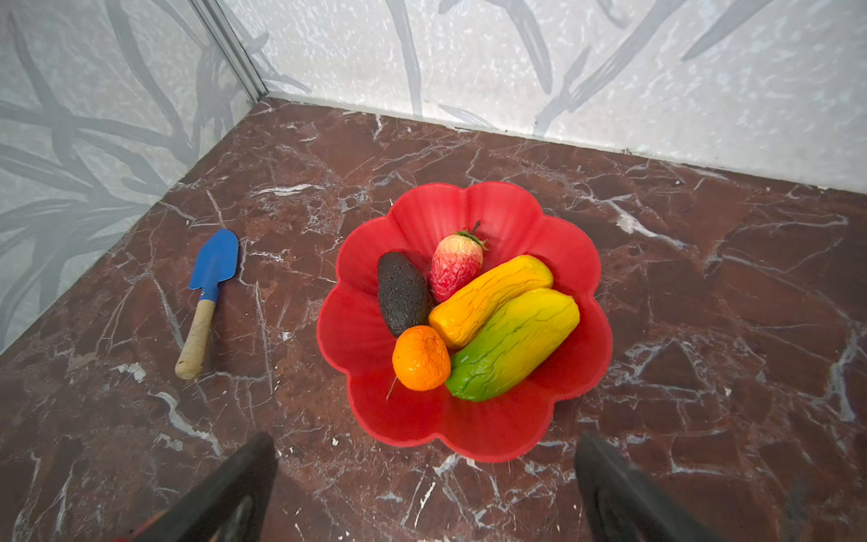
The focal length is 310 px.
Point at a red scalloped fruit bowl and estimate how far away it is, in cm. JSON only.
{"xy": [492, 432], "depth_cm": 22.7}
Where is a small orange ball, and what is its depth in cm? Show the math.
Location: (420, 358)
Opposite edges: (394, 367), (447, 349)
Apparent span = √((447 - 394)² + (367 - 349)²) = 56 px
Actual span ≈ 4.6 cm
Depth = focal length × actual span / apparent span = 310 × 4.6 / 56 = 25.5 cm
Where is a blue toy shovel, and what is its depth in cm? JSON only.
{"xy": [215, 268], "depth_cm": 40.5}
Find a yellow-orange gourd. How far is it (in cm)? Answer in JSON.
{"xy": [462, 315], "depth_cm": 27.3}
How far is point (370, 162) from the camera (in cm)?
46.1
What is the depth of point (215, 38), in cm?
57.6
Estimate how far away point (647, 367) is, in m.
0.264
